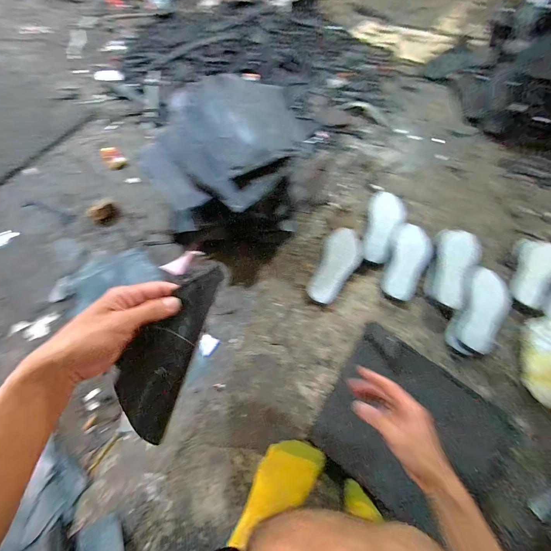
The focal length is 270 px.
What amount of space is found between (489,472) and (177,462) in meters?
0.631

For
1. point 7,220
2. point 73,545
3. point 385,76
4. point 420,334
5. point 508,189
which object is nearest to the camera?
point 73,545

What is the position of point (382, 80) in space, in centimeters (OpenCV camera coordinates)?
(40.8, -74.5, 106.1)

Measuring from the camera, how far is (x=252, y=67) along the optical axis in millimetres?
1083

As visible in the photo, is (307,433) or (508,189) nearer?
(307,433)

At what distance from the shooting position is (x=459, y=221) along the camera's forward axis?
887 millimetres

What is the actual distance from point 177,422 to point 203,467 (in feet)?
0.333

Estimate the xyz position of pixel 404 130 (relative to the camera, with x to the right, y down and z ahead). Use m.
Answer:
(0.450, -0.507, 0.976)

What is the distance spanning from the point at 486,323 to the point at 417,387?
0.245 m

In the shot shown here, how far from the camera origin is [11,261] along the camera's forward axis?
0.757 m

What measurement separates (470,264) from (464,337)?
196 millimetres

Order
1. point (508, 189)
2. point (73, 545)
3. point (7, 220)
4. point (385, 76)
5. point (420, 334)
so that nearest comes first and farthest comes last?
point (73, 545)
point (420, 334)
point (7, 220)
point (508, 189)
point (385, 76)

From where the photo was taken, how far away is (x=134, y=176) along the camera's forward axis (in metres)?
0.898

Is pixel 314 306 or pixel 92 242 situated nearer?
pixel 314 306

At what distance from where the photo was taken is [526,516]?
0.533 meters

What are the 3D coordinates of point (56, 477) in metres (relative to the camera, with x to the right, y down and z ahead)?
(-0.465, 0.428, 0.551)

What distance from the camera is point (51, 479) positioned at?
54.4 centimetres

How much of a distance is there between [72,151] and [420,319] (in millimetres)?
1233

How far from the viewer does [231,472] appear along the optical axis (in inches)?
21.26

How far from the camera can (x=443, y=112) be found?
0.996m

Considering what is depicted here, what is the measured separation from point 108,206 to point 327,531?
2.940ft

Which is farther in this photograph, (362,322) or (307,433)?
(362,322)

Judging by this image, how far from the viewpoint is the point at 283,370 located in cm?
63.1
